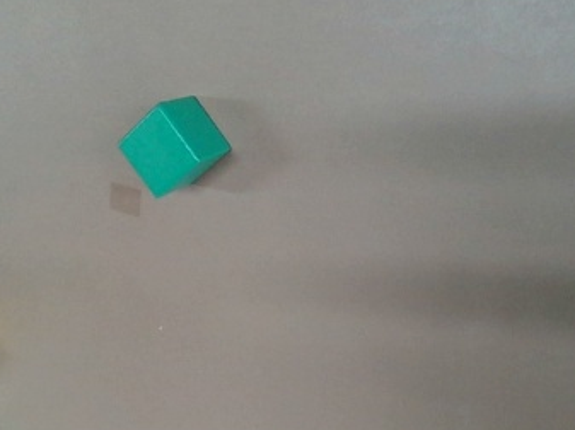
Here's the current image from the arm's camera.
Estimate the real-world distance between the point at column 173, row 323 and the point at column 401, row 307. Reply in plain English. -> In the real scene, the point at column 173, row 323 and the point at column 401, row 307 are separated by 20.0 cm, point to point.
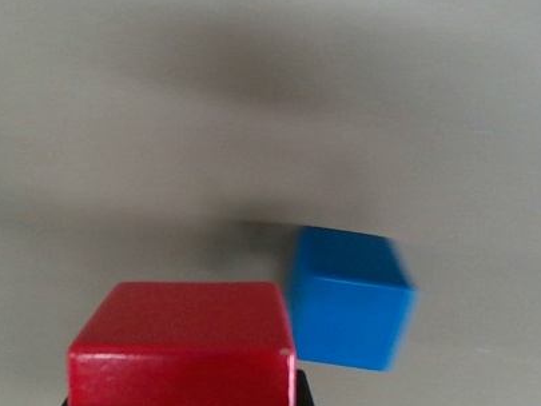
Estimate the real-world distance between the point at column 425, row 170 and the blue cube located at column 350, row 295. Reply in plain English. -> In the real scene, the point at column 425, row 170 and the blue cube located at column 350, row 295 are separated by 7.5 cm, point to point.
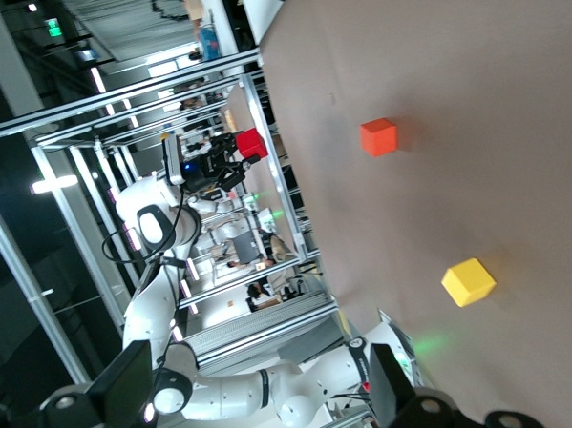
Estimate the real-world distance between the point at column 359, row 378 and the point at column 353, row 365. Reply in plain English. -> In the real scene, the point at column 359, row 378 and the point at column 353, row 365 are separated by 3.9 cm, point to point.
